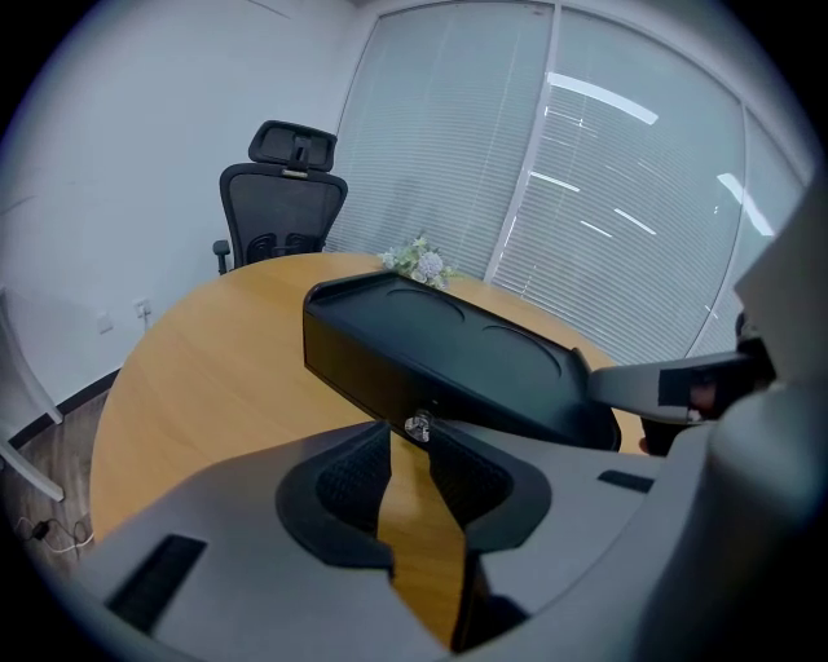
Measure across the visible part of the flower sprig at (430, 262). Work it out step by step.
Real size: about 15.5 cm
Edge pixels: (396, 248), (452, 271)
Size in pixels = sqrt((452 - 396)^2 + (271 - 248)^2) = 61 px
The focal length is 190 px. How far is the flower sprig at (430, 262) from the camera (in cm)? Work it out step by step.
Distance = focal length * real size / size in pixels = 190 * 15.5 / 61 = 48.3 cm
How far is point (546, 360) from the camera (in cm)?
15.9
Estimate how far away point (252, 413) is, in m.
0.117
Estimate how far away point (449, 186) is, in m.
0.766
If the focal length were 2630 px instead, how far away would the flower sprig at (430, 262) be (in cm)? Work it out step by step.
Distance = focal length * real size / size in pixels = 2630 * 15.5 / 61 = 668.3 cm
